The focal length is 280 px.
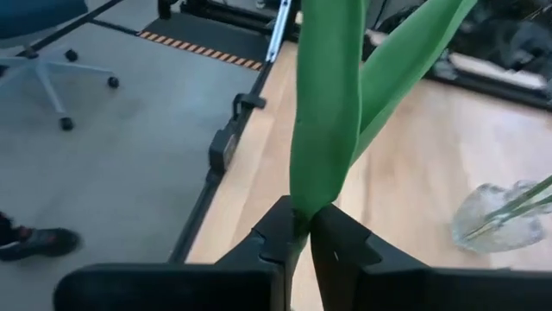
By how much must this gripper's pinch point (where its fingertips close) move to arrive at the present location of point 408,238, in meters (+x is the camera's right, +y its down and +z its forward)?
(0.184, 0.101, 0.304)

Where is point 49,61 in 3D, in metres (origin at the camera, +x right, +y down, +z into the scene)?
(-1.299, -0.543, 1.577)

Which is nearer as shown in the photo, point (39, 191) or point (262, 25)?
point (262, 25)

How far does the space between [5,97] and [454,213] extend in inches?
83.03

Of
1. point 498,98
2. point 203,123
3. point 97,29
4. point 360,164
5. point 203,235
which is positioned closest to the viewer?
point 203,235

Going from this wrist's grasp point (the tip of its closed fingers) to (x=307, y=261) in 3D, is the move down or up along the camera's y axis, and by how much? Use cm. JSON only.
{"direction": "down", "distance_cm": 11.8}

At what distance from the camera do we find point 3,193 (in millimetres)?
1198

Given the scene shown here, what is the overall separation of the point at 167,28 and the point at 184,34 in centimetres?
14.8

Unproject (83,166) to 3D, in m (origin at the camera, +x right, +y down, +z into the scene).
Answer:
(-0.938, 0.044, 1.338)

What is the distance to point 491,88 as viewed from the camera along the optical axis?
2.281ft

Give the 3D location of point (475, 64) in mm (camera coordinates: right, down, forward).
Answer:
(550, -258, 768)

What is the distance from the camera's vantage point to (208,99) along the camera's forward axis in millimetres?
1763

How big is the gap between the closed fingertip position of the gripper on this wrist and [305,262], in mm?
284

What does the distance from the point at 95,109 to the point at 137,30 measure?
0.89 metres

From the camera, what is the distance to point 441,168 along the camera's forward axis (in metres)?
0.52

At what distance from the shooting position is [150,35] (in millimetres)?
2100

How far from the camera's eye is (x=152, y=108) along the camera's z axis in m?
1.64

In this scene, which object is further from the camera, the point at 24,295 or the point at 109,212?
the point at 109,212

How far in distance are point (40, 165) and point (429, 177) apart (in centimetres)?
160.5

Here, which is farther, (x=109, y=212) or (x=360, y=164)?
(x=109, y=212)

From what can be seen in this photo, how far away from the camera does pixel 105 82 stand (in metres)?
1.71

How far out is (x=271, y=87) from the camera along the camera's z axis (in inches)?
23.02

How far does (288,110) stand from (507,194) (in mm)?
364

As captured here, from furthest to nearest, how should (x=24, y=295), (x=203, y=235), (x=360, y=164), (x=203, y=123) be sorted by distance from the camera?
1. (x=203, y=123)
2. (x=24, y=295)
3. (x=360, y=164)
4. (x=203, y=235)

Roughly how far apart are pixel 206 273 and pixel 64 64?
6.828 feet

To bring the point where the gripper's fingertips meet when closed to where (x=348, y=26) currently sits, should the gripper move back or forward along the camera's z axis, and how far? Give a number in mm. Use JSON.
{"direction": "back", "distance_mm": 25}

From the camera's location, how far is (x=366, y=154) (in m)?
0.51
